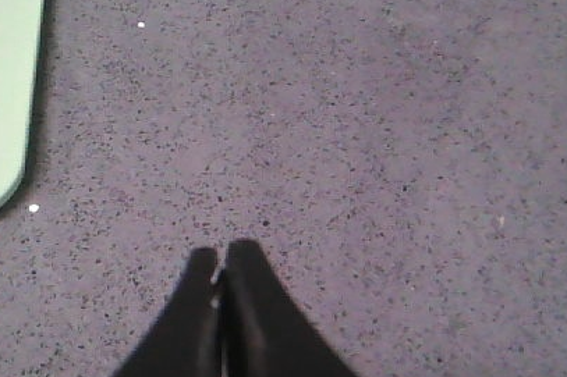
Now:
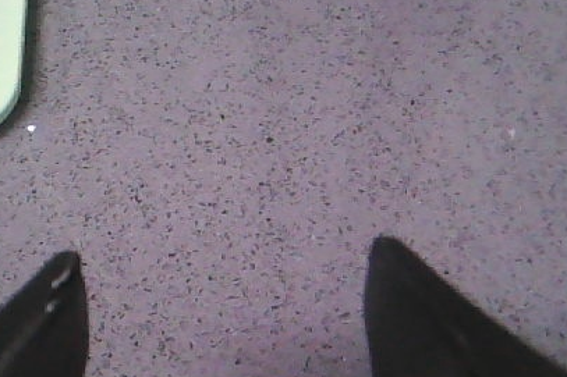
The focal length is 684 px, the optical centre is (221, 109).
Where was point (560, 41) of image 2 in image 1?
[546, 130]
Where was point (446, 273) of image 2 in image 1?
[439, 359]
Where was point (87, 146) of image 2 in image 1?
[87, 227]
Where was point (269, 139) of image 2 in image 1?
[265, 223]
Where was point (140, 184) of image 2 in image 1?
[138, 266]
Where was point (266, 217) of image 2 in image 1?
hidden
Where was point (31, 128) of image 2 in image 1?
[33, 208]
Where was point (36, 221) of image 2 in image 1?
[35, 303]
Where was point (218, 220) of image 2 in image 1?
hidden
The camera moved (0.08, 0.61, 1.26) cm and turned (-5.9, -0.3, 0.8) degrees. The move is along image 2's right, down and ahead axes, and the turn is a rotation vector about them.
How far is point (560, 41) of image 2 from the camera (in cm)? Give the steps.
In image 1: (546, 130)
Lens distortion: small
Corrected for the turn = (546, 130) rotated by (5.9, 0.3, -0.8) degrees = (551, 55)
Disparity in y = 55 − 41 = 14 px
Pixels from centre = 55 − 109 = -54 px
Depth = (focal length × move down − pixels from centre × move ahead) ÷ disparity = (684 × 0.61 − (-54) × 1.26) ÷ 14 = (417.24 − (-68.04)) ÷ 14 = 485.28 ÷ 14 = 34.7 cm
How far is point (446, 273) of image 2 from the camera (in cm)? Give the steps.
In image 1: (439, 359)
Lens distortion: small
Corrected for the turn = (439, 359) rotated by (5.9, 0.3, -0.8) degrees = (439, 279)
Disparity in x = 439 − 446 = -7 px, too small to triangulate
Depth by eye ≈ 28.8 cm
